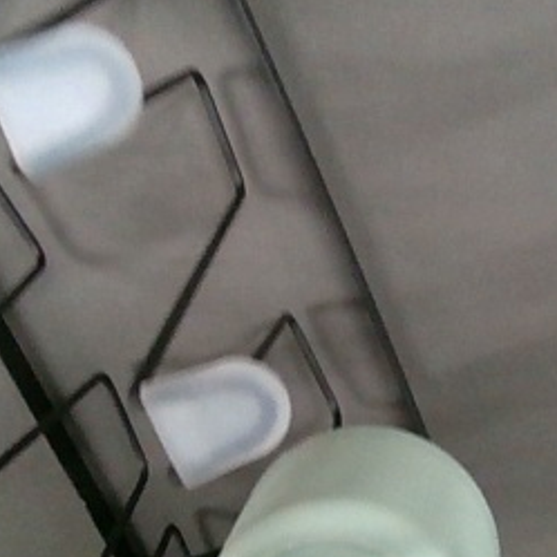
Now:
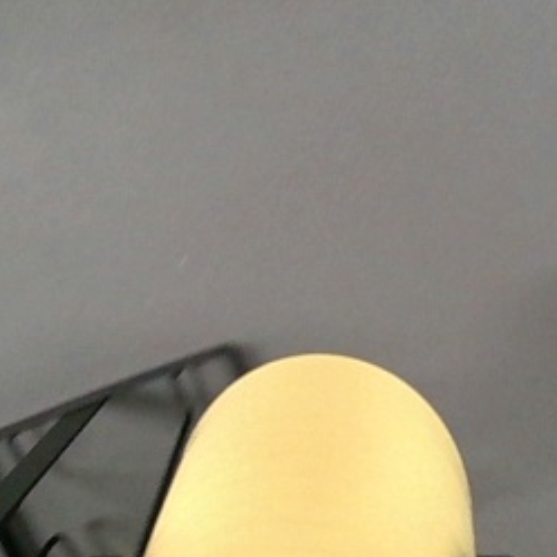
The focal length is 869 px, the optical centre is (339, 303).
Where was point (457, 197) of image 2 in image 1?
out of view
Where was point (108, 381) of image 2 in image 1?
out of view
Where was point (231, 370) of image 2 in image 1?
out of view
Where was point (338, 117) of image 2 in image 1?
out of view
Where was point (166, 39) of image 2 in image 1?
out of view
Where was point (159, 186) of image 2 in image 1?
out of view
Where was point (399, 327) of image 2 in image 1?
out of view
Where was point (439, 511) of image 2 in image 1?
moved
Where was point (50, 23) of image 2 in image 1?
out of view
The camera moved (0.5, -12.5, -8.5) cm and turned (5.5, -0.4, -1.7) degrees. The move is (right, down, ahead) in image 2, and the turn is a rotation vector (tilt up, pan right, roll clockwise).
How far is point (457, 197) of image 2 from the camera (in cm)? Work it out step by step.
Match in image 1: out of view, so can't triangulate
Depth ≈ 34.5 cm
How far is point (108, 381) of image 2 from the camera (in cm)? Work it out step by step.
Match in image 1: out of view, so can't triangulate
Depth ≈ 37.1 cm
